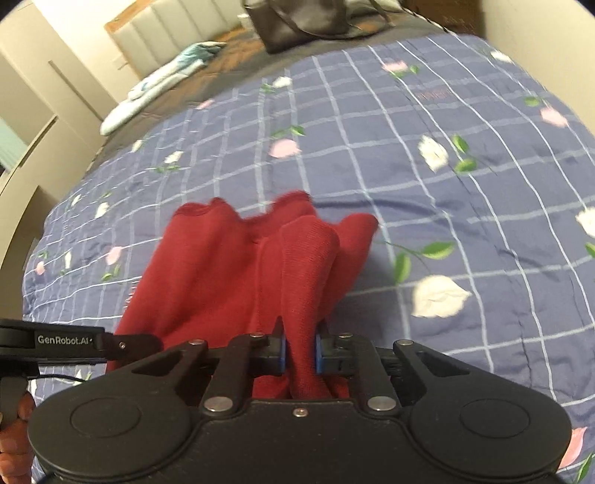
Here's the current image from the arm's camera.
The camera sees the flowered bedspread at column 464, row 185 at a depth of ten inches.
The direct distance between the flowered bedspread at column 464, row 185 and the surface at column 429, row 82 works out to nine inches.
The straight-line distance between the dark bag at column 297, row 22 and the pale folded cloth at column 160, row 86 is twenty-eight inches.
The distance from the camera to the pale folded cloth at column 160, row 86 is thirty-eight inches.
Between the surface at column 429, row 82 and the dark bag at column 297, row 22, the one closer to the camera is the surface at column 429, row 82.
